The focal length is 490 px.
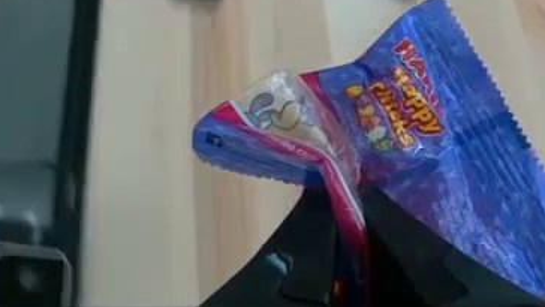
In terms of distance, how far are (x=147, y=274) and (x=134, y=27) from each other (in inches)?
5.62

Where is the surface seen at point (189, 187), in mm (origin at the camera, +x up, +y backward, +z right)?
(-17, -246, -41)

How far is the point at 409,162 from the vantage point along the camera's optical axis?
0.103 m

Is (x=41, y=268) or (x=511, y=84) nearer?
(x=511, y=84)

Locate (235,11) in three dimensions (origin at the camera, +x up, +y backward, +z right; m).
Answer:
(0.079, -0.269, -0.020)

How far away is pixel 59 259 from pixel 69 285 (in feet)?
0.045

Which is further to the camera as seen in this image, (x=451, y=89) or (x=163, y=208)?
(x=163, y=208)

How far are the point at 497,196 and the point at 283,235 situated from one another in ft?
0.167

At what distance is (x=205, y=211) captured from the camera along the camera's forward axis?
239 millimetres

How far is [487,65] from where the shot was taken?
21.3 cm

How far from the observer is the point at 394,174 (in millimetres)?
103

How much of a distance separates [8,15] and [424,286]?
1857 mm

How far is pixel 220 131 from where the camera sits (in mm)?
96

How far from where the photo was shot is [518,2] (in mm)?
216

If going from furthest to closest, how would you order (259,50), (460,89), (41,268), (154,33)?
(154,33), (259,50), (41,268), (460,89)

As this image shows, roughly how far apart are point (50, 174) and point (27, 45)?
146.1cm

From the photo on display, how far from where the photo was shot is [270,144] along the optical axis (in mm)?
93

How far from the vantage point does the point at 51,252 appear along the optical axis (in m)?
0.234

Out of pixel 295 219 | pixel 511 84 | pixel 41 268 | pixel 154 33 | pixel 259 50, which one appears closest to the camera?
pixel 295 219

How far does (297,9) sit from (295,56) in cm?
2.8

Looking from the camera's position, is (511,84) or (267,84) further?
(511,84)

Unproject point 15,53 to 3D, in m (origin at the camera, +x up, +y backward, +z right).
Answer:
(0.314, -1.556, -0.799)

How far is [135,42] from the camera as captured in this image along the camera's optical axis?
0.941 ft
